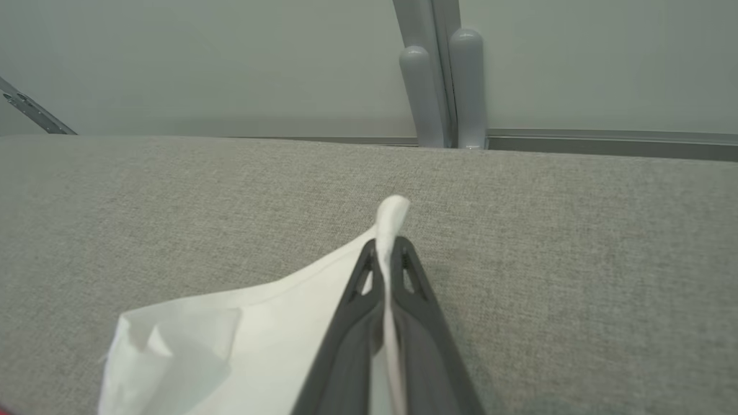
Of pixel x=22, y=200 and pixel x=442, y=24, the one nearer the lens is pixel x=22, y=200.
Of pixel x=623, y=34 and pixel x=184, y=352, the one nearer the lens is pixel x=184, y=352.
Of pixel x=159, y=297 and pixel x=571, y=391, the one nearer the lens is pixel x=571, y=391.
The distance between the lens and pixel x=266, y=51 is 49.3 cm.
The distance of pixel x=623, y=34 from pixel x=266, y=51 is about 42.1 cm.
